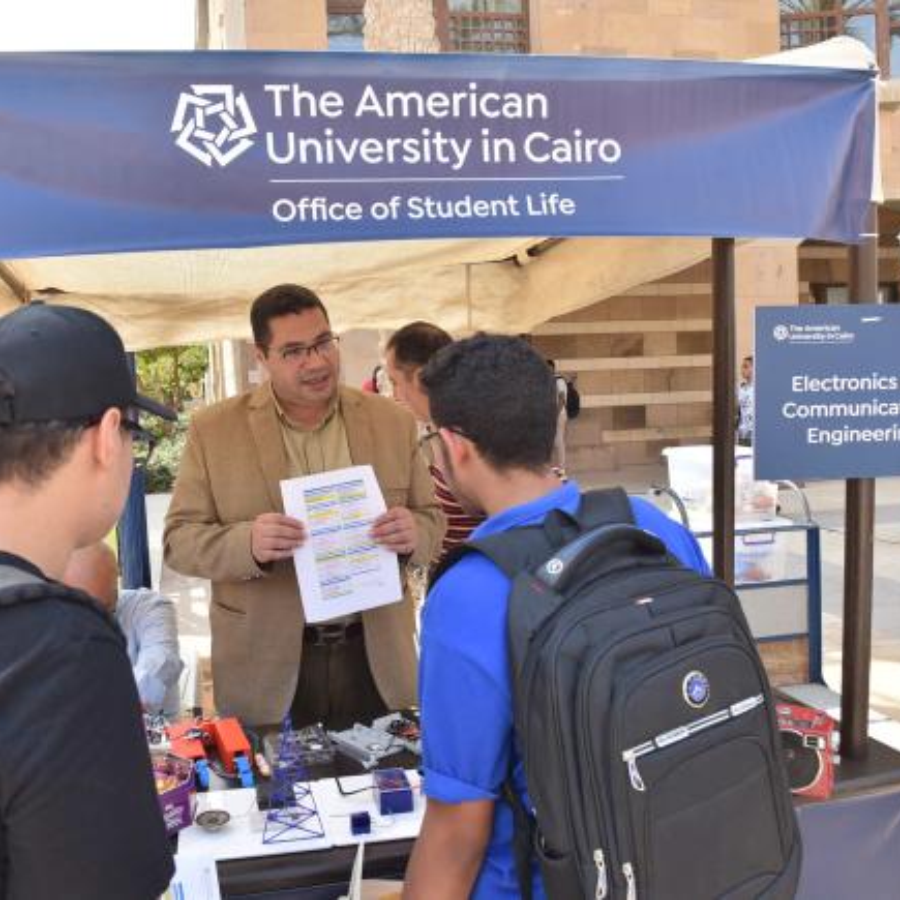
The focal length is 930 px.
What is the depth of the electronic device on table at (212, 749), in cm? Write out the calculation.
Edge pixels: (168, 726), (255, 766)
True size: about 24.9 cm
Apparent size = sqrt((255 - 168)^2 + (766 - 726)^2) = 96 px
Distance = focal length * true size / apparent size = 930 * 24.9 / 96 = 241.2 cm
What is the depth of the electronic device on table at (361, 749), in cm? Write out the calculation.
Edge pixels: (328, 733), (403, 750)
True size: about 20.2 cm
Apparent size = sqrt((403 - 328)^2 + (750 - 733)^2) = 77 px
Distance = focal length * true size / apparent size = 930 * 20.2 / 77 = 244.0 cm
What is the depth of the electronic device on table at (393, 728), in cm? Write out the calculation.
Edge pixels: (371, 725), (420, 725)
True size: about 13.3 cm
Apparent size = 420 - 371 = 49 px
Distance = focal length * true size / apparent size = 930 * 13.3 / 49 = 252.4 cm
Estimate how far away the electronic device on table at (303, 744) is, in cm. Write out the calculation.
Edge pixels: (261, 744), (333, 750)
True size: about 19.4 cm
Apparent size = sqrt((333 - 261)^2 + (750 - 744)^2) = 72 px
Distance = focal length * true size / apparent size = 930 * 19.4 / 72 = 250.6 cm
